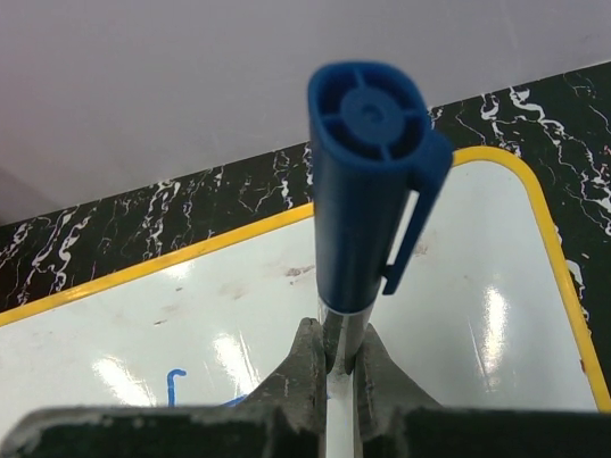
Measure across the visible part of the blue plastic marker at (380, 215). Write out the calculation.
True size ≈ 1.5 cm
Edge pixels: (315, 219), (428, 213)
Size in pixels = √((428 - 315)² + (219 - 213)²) = 113 px
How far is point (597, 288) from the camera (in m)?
0.35
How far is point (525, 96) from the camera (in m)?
0.52
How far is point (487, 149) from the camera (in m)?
0.18
